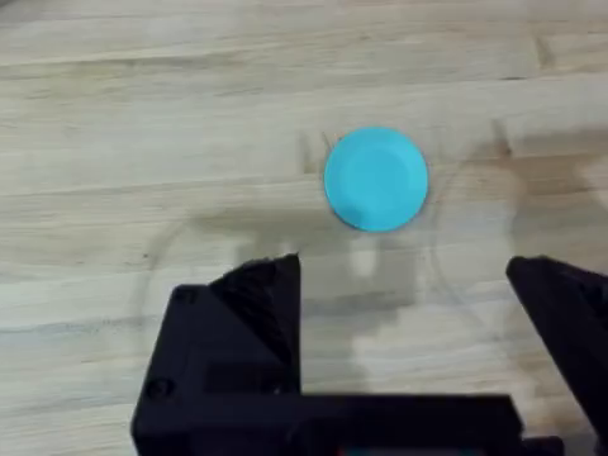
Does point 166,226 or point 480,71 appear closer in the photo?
point 166,226

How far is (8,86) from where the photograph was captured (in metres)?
0.488

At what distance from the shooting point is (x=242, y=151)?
0.505 meters

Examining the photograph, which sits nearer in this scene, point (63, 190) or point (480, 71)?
point (63, 190)

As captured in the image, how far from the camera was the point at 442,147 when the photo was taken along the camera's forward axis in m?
0.522

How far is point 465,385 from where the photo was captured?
0.516 meters

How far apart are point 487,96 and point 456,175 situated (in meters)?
0.097

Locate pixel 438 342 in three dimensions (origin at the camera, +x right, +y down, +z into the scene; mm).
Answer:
(151, 128, 515)

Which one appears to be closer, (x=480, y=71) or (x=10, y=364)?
(x=10, y=364)

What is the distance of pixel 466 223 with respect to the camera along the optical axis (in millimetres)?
522

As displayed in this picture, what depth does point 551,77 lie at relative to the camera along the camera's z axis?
21.05 inches

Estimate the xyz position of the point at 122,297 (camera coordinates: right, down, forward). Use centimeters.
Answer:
(-19.4, 7.4, 49.1)

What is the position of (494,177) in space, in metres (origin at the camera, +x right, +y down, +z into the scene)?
(0.216, -0.057, 0.526)

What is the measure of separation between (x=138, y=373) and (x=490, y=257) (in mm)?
408

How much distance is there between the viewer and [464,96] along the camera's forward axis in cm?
52.6

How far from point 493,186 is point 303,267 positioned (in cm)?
23.4

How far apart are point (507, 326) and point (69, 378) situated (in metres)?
0.482

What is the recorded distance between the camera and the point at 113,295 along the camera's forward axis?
1.609 feet

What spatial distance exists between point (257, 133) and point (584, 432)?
50.2 centimetres

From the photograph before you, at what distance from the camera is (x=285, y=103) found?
0.510 m

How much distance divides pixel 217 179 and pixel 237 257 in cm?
8.8
